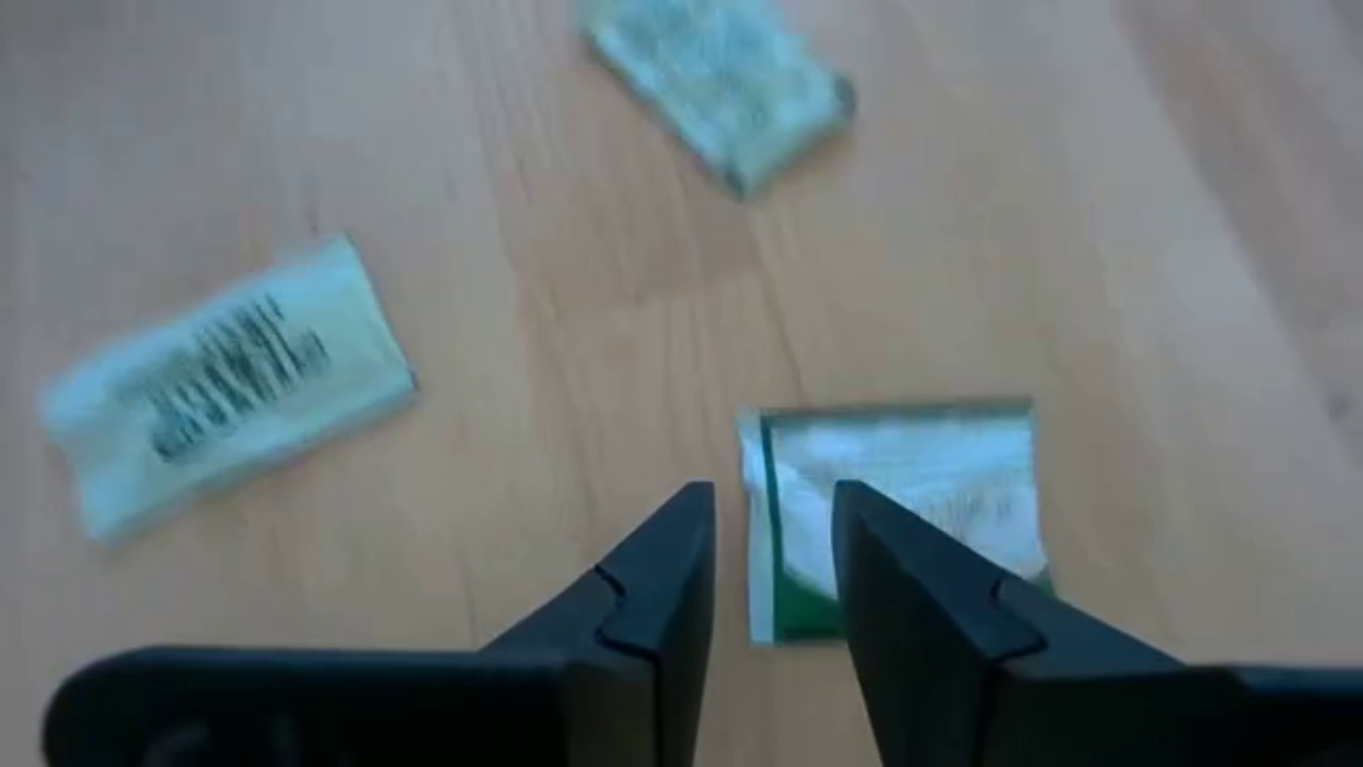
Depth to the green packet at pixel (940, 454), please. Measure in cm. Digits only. 12.5
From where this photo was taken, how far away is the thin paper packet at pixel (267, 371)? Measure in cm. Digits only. 12.7
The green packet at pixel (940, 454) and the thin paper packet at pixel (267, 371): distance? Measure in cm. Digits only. 12.5
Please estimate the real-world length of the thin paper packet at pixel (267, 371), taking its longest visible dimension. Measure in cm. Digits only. 6.0
